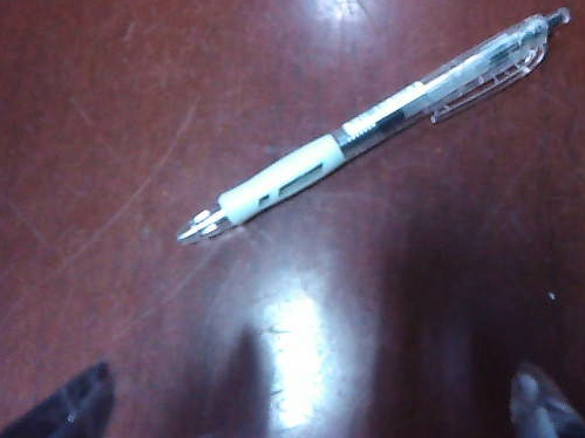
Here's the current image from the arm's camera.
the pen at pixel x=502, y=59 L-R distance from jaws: 53 millimetres right.
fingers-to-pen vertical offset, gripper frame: 29 millimetres up.
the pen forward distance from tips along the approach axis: 106 millimetres.
